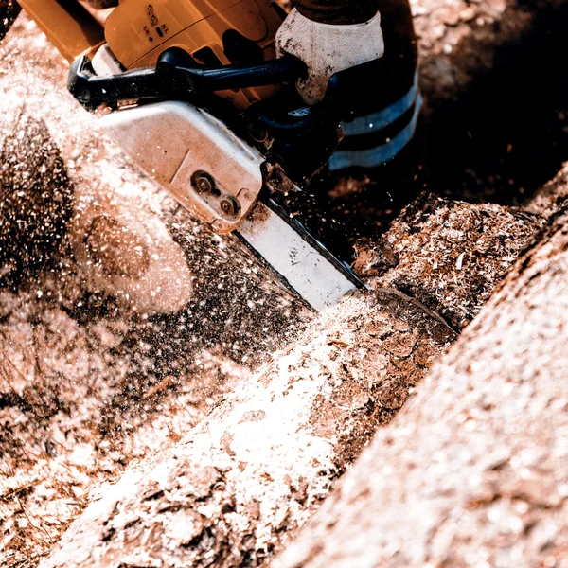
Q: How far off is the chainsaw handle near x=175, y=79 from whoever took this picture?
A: It's about 34.0 inches away.
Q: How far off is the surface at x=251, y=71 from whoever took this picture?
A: It's about 33.0 inches away.
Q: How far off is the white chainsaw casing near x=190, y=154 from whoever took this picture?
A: It's about 36.1 inches away.
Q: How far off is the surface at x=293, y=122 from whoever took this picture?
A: It's about 33.7 inches away.
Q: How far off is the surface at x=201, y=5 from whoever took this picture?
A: It's about 34.7 inches away.
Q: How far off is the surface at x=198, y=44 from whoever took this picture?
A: It's about 35.5 inches away.
